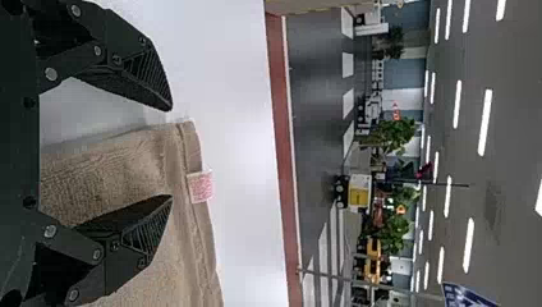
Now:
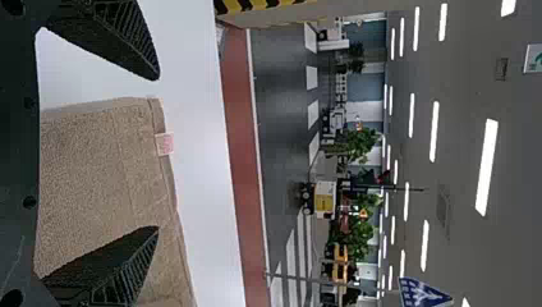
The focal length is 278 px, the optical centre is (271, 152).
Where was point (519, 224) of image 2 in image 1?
out of view
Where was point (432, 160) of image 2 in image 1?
[481, 154]
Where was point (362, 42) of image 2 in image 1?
[402, 26]
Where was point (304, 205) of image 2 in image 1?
[338, 198]
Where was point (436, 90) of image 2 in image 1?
[488, 78]
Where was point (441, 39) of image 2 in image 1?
[499, 17]
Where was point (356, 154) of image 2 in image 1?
[393, 145]
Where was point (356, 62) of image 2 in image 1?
[394, 47]
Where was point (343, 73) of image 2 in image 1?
[380, 59]
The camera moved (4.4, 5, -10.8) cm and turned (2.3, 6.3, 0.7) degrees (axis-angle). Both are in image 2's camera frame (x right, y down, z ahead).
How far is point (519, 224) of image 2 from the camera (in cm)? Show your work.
In image 1: out of view, so can't triangulate
Depth ≈ 282.3 cm
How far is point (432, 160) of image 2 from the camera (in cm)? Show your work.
In image 1: (481, 154)
Lens distortion: small
Without the rotation = (481, 154) rotated by (-2.3, -6.3, -0.7) degrees = (437, 162)
Disparity in x = 437 - 432 = 5 px, too small to triangulate
Depth ≈ 585.4 cm
